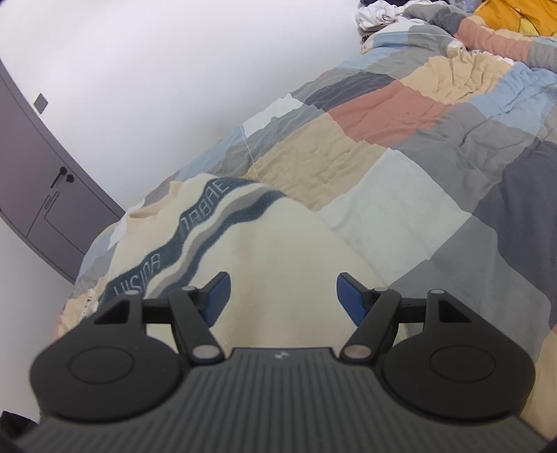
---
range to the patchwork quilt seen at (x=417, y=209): 9.6 inches
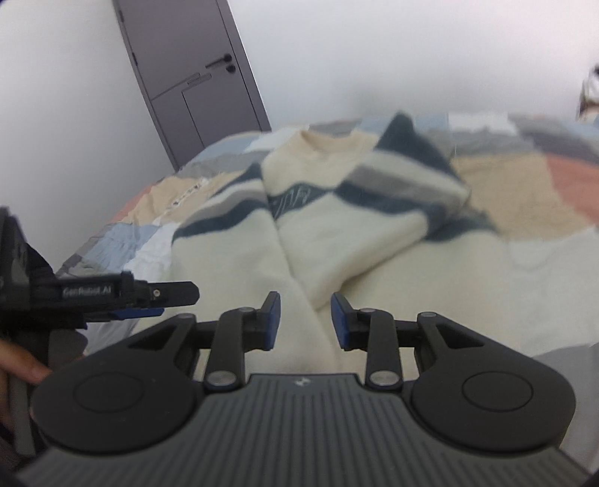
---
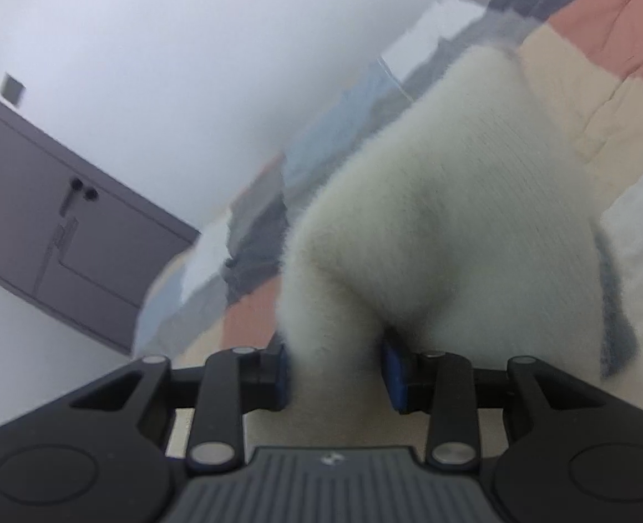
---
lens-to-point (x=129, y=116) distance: 45.9 inches
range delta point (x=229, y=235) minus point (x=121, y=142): -16.6 inches
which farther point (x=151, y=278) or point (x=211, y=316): point (x=151, y=278)
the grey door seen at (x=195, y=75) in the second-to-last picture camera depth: 55.8 inches
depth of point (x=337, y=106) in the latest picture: 27.7 inches
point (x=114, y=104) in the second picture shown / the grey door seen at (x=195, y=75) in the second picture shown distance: 27.2 inches
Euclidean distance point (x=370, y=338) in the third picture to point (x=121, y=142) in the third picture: 53.7 inches
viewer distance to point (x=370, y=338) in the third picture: 4.7 inches
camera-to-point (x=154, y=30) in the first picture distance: 32.4 inches
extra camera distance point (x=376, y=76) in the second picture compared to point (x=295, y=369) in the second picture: 34.1 inches
